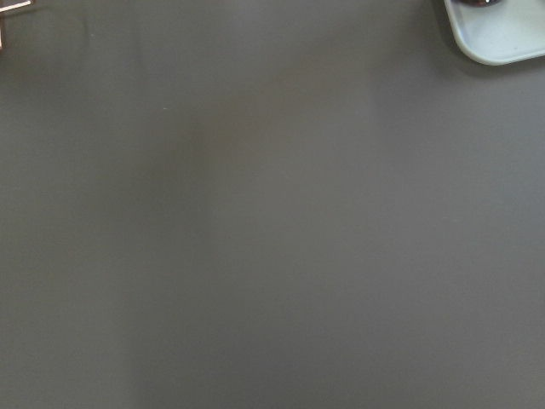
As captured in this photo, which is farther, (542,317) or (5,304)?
(5,304)

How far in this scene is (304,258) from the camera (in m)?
0.341

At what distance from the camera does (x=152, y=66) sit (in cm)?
37.6

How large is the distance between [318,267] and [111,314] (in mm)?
187

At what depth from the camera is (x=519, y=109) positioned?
13.51 inches

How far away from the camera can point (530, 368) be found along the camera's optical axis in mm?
315

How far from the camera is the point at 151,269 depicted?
1.148 ft

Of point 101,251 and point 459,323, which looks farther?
point 101,251

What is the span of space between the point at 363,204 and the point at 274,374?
16.1cm

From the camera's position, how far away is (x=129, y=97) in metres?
0.373

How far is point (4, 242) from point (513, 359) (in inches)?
17.87

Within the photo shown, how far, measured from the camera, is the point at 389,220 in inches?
13.37

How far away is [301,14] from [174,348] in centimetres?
32.4

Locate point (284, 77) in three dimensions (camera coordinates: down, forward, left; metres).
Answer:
(-0.119, 0.364, -0.011)

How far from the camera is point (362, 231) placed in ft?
1.115

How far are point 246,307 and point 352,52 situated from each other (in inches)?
9.72

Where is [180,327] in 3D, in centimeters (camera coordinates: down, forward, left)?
(10.4, 34.1, 8.0)

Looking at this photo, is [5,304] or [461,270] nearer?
[461,270]

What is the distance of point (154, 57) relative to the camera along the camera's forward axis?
14.84 inches

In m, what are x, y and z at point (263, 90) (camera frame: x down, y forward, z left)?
(-0.106, 0.363, 0.009)

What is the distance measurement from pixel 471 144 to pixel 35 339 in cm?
41.9
